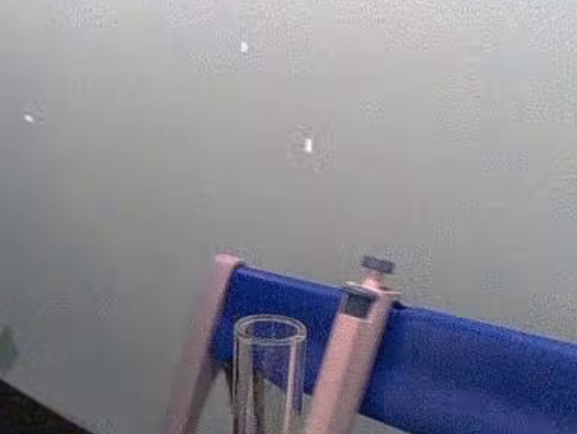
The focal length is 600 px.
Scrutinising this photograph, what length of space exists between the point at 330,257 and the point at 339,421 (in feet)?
0.64

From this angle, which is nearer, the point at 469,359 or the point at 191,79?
the point at 469,359

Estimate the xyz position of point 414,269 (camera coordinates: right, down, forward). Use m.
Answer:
(0.094, 0.041, 0.457)

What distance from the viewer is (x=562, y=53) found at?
1.301 feet

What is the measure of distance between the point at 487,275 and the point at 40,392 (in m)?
0.61

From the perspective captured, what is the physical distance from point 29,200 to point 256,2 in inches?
16.39

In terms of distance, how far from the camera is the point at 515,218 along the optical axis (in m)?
0.41

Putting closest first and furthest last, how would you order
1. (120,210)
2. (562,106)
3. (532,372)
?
(532,372) → (562,106) → (120,210)

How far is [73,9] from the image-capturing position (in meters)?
0.70

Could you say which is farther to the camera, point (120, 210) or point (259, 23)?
point (120, 210)

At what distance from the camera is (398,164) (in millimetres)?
464

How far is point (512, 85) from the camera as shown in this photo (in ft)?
1.36

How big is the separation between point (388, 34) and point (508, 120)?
0.370ft

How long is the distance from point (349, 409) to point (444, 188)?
189 millimetres

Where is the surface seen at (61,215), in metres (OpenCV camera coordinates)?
(-0.283, -0.002, 0.722)

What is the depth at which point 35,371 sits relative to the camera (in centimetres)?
76.7

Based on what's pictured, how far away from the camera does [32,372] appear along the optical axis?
772mm

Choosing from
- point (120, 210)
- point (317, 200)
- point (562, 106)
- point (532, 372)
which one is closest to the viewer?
point (532, 372)

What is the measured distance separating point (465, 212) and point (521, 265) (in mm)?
52

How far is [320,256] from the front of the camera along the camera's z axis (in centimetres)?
50.6

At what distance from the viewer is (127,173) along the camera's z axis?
648mm

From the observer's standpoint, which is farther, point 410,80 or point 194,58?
point 194,58

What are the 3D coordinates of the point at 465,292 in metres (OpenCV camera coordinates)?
(0.126, 0.055, 0.434)
